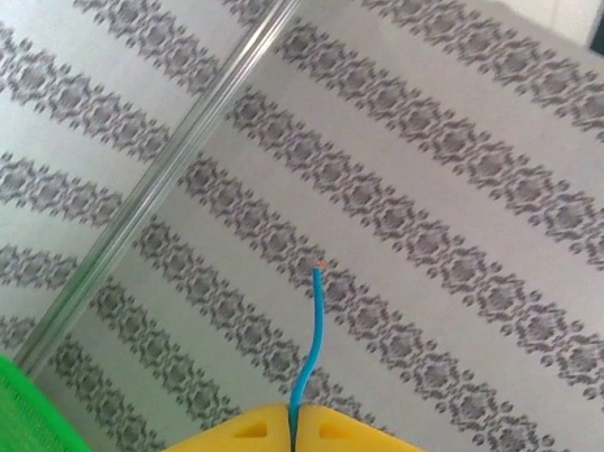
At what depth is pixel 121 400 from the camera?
838 millimetres

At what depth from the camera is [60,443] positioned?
680 millimetres

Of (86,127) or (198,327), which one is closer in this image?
(86,127)

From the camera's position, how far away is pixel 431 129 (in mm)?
738

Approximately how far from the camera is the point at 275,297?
777 mm

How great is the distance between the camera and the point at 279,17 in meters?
0.830

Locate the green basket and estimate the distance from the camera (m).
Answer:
[24,384], 0.711 m

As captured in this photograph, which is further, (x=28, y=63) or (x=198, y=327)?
(x=198, y=327)

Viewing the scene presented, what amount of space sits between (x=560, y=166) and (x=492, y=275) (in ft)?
0.544

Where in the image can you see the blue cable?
(318, 332)

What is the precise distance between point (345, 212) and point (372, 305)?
0.462ft

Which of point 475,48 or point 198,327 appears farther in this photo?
point 198,327

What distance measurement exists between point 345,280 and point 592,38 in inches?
97.80

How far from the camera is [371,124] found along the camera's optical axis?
2.524ft

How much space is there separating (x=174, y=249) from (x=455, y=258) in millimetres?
447

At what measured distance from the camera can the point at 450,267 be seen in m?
0.700

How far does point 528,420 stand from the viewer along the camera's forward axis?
2.100 feet

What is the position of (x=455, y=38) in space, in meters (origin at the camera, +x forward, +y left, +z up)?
(0.745, -0.220, 0.268)

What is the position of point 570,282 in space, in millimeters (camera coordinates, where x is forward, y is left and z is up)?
(649, -338, -71)
